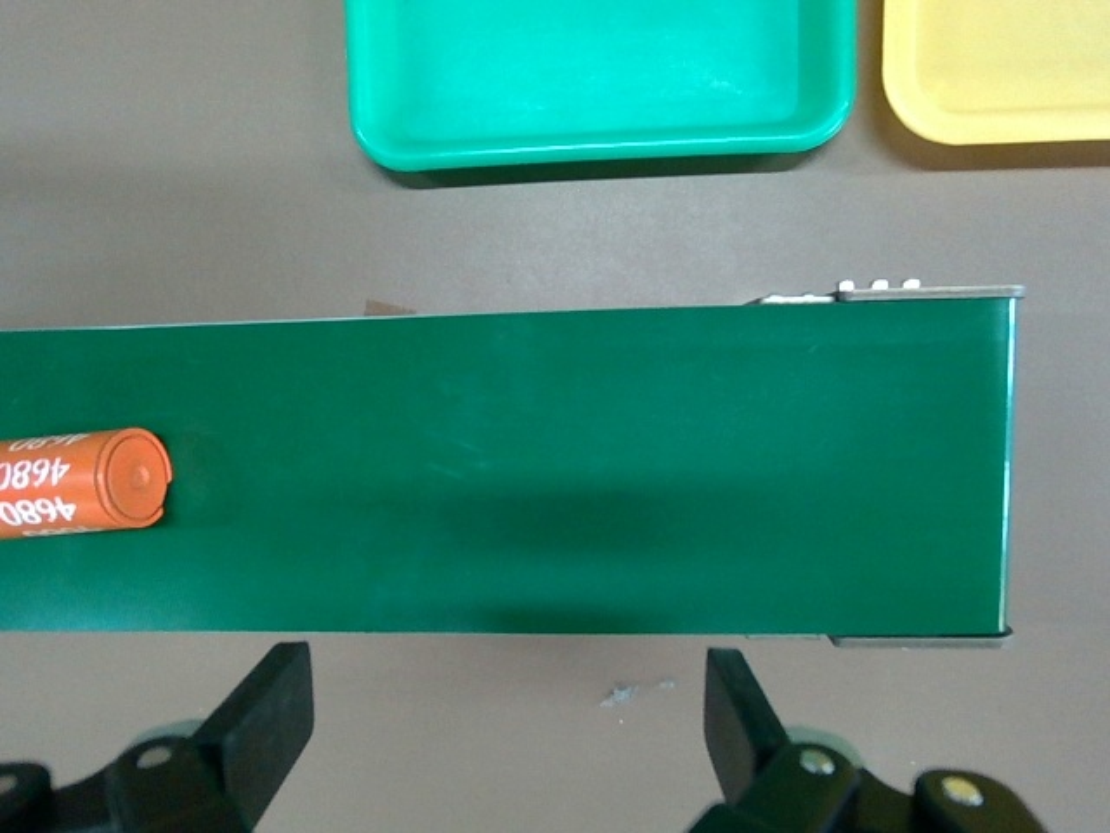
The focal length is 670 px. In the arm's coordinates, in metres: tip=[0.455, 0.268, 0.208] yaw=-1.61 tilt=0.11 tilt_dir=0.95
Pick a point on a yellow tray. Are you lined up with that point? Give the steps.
Yellow tray: pixel (977, 70)
Going straight down, the gripper lands at: (560, 532)
Offset right in the image: about 0.210 m
Offset up in the image: about 0.225 m
Image right, in the arm's axes = (cos(yaw), sin(yaw)) = (cos(-1.61), sin(-1.61)) = (-0.039, -0.999)
Image up, in the arm's axes = (-sin(yaw), cos(yaw)) = (0.999, -0.039)
Move = offset right * image right + offset up * image up = 0.210 * (-0.039, -0.999) + 0.225 * (0.999, -0.039) = (0.217, -0.219) m
Goal = tip + move = (0.455, 0.268) + (0.217, -0.219) = (0.672, 0.049) m
Length of the move = sqrt(0.217^2 + (-0.219)^2) = 0.308 m
Lined up (within 0.02 m)? 0.308 >= 0.02, so no
